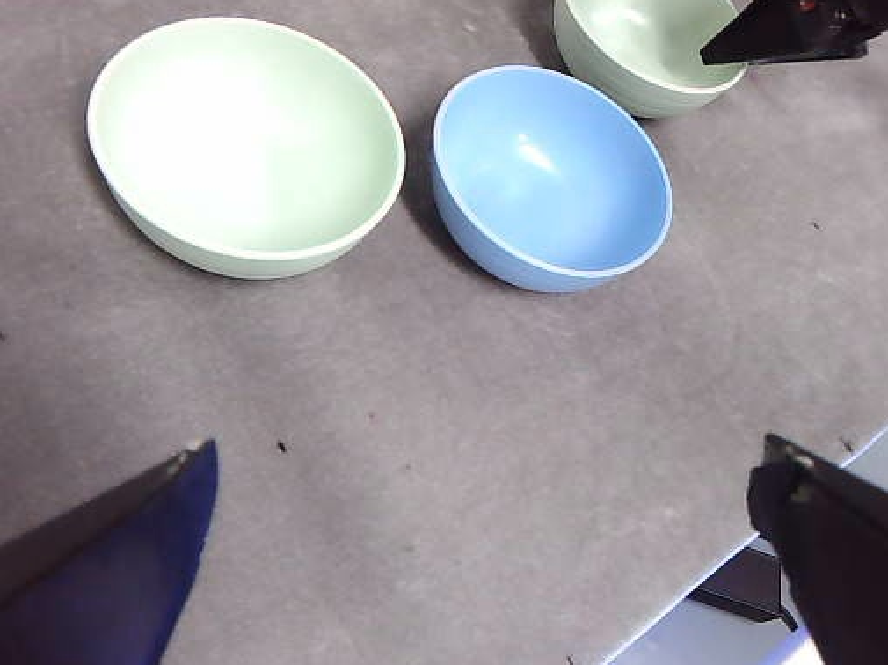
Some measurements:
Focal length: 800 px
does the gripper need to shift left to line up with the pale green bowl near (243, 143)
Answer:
yep
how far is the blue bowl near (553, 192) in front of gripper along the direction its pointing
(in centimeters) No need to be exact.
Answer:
~36 cm
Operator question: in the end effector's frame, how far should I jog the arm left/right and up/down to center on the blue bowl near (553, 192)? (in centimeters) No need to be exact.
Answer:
4 cm right / 3 cm down
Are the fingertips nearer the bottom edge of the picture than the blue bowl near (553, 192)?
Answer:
yep
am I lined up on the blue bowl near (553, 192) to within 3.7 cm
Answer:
nope
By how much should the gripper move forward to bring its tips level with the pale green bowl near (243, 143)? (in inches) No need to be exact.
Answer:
~12 in
